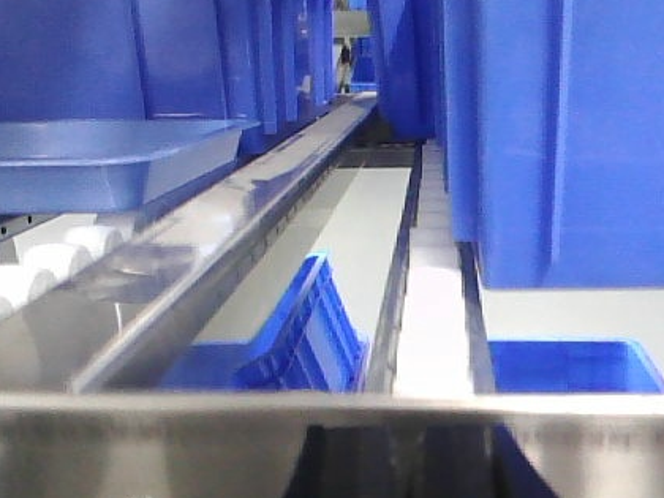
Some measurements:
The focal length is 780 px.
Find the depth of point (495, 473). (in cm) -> 9.7 cm, roughly.
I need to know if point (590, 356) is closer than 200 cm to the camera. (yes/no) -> Yes.
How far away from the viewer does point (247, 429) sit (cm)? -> About 18.9 cm from the camera.
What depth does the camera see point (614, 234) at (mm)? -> I'd estimate 276 mm.
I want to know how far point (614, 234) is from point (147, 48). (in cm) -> It comes to 46.6 cm.
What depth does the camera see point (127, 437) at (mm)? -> Somewhere near 196 mm.
